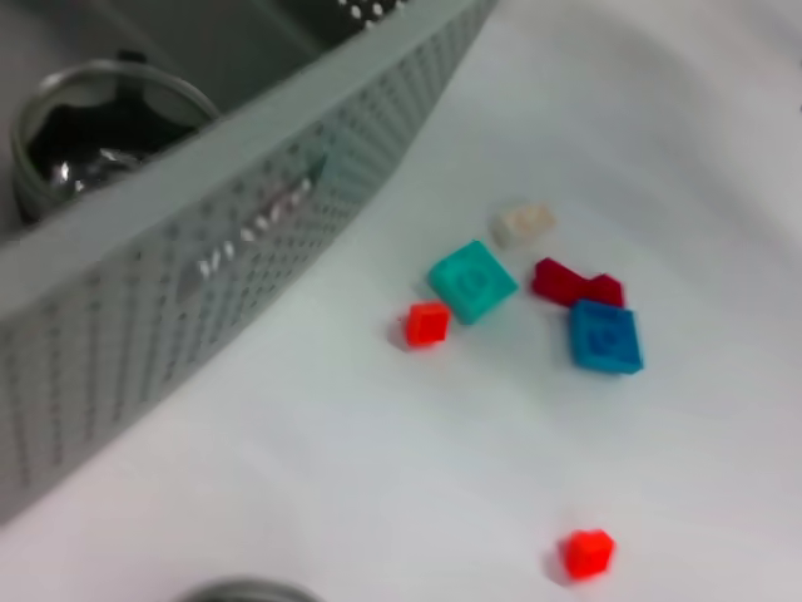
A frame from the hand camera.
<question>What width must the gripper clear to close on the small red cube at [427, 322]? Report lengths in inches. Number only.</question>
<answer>0.7</answer>
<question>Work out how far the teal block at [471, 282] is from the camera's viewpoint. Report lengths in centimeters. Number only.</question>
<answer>35.5</answer>
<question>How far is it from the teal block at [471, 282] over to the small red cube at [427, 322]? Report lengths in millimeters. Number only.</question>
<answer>36</answer>
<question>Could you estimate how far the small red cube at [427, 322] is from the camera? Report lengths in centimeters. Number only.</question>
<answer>33.3</answer>
